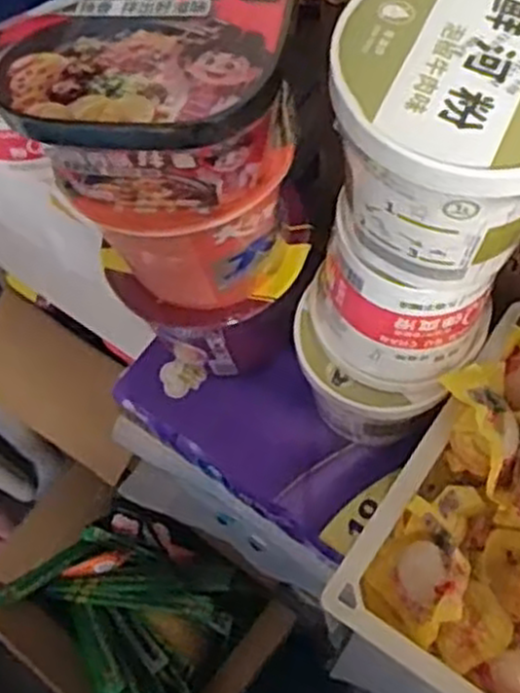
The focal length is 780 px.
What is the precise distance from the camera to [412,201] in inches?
12.97

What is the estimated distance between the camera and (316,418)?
593 mm

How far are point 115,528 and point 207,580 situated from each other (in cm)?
18.0

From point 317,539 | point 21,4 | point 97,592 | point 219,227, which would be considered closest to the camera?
point 21,4

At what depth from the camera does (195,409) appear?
622 mm

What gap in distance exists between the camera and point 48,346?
973mm

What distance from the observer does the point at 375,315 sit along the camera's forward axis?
0.438 meters

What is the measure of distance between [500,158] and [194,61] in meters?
0.160

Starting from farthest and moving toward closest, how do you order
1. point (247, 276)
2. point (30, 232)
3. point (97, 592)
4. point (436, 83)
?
point (97, 592)
point (30, 232)
point (247, 276)
point (436, 83)

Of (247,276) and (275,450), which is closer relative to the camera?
(247,276)

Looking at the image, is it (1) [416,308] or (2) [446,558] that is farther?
(2) [446,558]

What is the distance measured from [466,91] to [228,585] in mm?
841

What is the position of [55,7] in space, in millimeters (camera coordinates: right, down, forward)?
(-103, -171, 398)

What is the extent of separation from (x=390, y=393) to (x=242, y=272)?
4.74 inches

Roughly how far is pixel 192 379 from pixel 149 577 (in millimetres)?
535

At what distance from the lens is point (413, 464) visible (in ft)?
1.613

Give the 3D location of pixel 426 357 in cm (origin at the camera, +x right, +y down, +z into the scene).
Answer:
(9.7, 0.7, 45.5)

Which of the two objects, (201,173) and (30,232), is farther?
(30,232)

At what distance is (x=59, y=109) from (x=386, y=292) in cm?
18.5

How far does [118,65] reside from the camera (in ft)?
1.245

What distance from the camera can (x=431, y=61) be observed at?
31.4cm

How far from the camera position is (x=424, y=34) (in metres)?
0.320

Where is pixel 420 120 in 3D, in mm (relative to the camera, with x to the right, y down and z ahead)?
(62, -88, 304)
